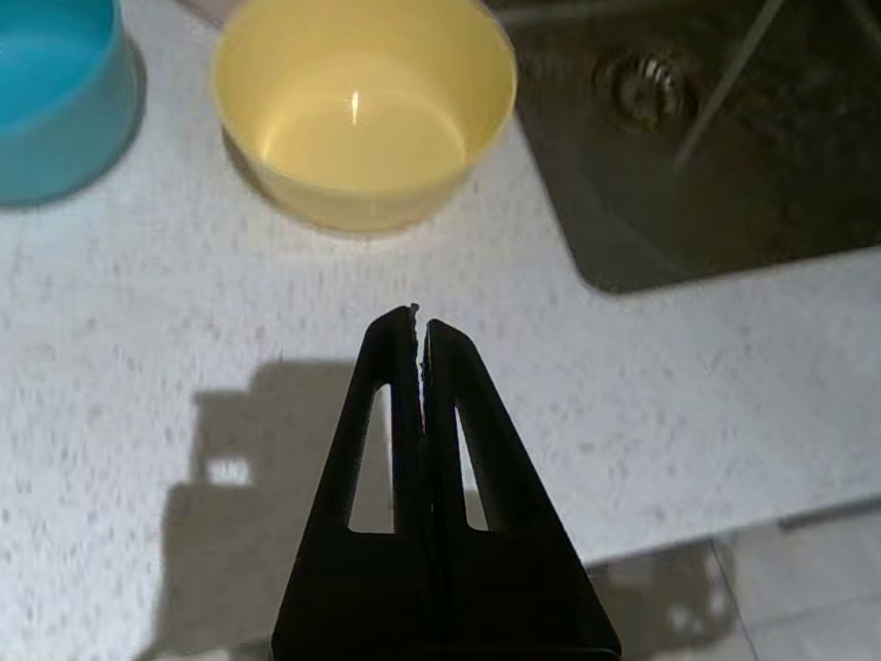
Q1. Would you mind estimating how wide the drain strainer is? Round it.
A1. Approx. 5 cm.

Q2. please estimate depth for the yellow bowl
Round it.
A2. Approx. 33 cm.

